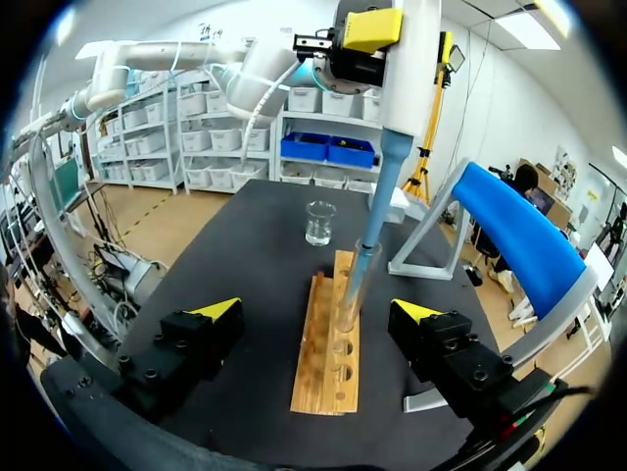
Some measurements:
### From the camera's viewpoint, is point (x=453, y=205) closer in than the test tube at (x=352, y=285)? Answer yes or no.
no

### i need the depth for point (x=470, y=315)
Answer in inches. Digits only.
12.5

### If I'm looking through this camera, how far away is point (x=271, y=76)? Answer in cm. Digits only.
25.1

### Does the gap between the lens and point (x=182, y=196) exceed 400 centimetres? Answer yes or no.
no

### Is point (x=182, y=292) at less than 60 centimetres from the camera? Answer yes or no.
yes

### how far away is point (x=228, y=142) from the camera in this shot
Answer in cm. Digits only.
182.3

